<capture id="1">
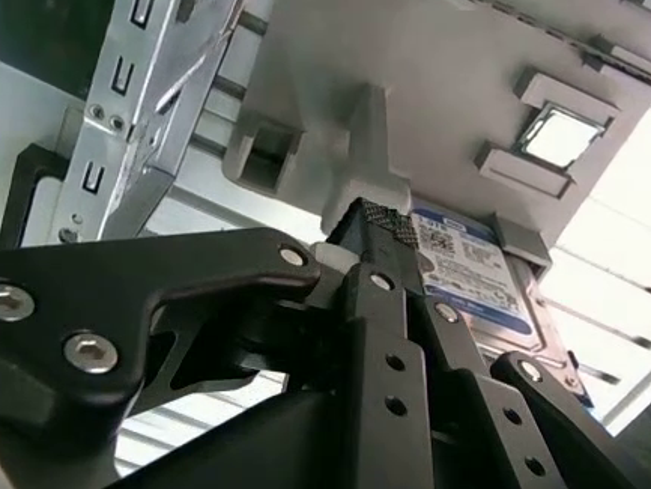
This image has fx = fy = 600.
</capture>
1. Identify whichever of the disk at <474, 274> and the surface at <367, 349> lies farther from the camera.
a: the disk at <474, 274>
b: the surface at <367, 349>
a
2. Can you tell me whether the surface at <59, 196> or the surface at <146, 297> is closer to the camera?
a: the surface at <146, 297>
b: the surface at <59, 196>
a
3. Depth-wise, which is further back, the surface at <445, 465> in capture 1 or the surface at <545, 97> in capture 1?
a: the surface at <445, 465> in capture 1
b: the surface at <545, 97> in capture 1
b
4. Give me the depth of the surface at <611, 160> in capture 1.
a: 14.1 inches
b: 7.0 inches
a
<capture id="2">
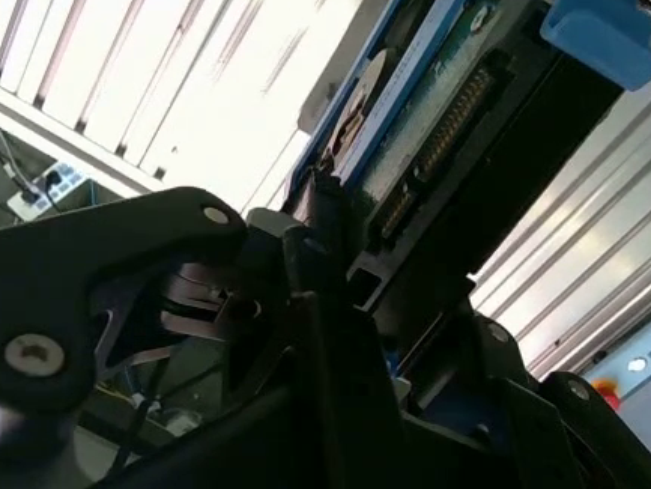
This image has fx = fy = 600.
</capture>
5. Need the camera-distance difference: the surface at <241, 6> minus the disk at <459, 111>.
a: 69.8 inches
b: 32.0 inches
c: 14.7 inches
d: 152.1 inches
c
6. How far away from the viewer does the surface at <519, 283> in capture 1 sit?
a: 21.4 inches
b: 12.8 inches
b
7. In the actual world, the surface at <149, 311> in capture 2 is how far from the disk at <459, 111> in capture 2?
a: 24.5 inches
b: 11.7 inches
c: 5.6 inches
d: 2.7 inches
d
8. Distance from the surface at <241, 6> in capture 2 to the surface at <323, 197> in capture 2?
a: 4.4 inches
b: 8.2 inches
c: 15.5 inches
c
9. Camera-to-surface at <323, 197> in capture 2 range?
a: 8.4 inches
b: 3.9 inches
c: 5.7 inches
c
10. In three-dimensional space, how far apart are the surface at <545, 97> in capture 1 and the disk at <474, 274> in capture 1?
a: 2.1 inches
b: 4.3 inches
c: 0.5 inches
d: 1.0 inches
b
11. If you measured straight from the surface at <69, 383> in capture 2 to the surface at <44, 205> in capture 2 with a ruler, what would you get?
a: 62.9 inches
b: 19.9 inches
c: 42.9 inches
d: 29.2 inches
a
